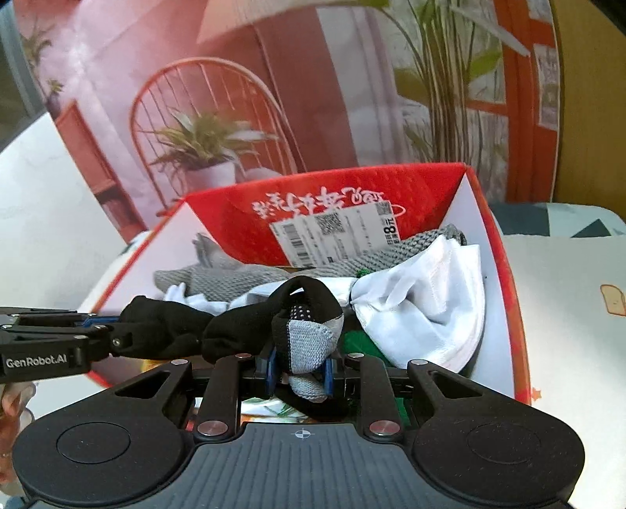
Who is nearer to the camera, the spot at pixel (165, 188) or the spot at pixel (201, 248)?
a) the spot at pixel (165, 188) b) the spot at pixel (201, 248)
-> b) the spot at pixel (201, 248)
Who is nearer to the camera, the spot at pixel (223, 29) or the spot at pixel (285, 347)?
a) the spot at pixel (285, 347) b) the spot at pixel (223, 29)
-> a) the spot at pixel (285, 347)
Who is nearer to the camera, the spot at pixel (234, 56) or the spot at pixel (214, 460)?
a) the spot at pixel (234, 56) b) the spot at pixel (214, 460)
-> b) the spot at pixel (214, 460)
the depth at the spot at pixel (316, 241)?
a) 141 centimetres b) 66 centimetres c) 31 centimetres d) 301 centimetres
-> c) 31 centimetres
